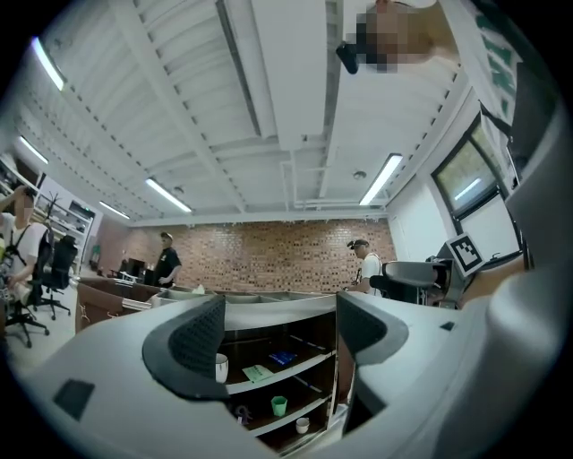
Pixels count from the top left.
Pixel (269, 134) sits 133.9 centimetres from the camera.
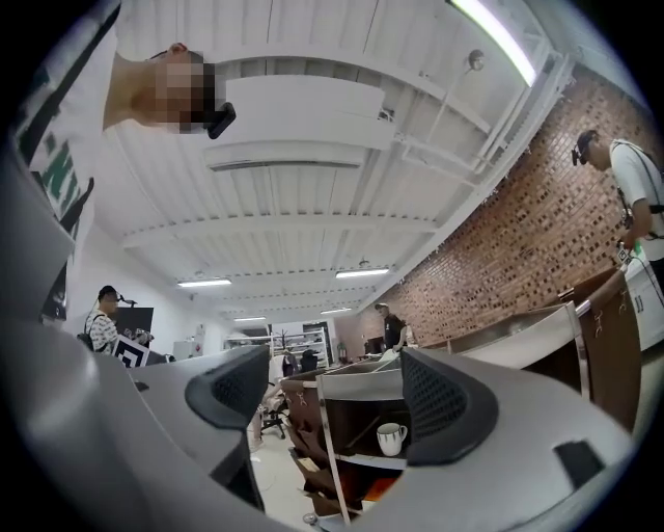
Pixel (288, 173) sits 157.8 centimetres from the camera.
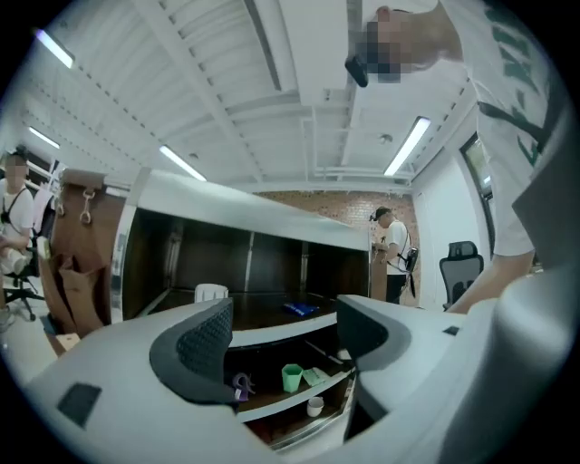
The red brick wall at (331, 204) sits 278.7 centimetres from the camera.
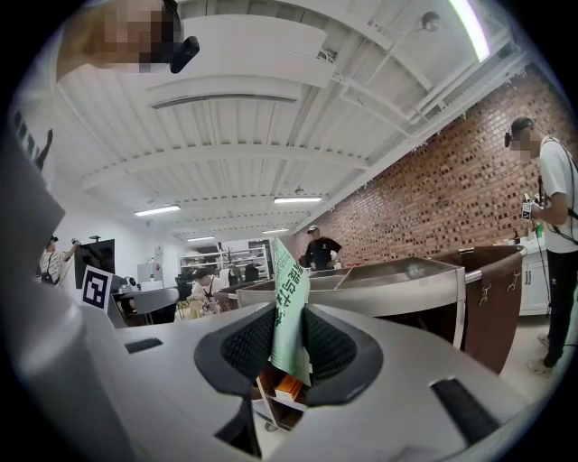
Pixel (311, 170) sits 278.6 centimetres from the camera.
